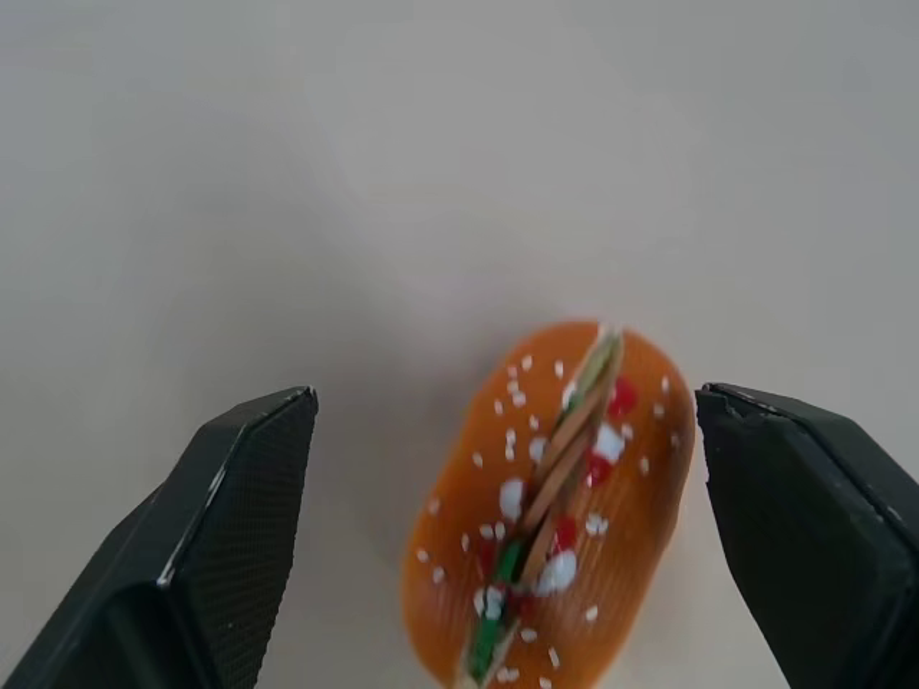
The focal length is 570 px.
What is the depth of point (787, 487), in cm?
6.8
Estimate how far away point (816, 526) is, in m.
0.063
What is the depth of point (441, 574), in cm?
10.2
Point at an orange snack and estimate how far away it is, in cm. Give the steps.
Position in the image: (613, 523)
Edge pixels: (444, 469), (657, 560)
Span in pixels = sqrt((657 - 444)^2 + (560 - 469)^2) = 232 px
True span: about 4.1 cm
Depth = focal length * true span / span in pixels = 570 * 4.1 / 232 = 10.1 cm
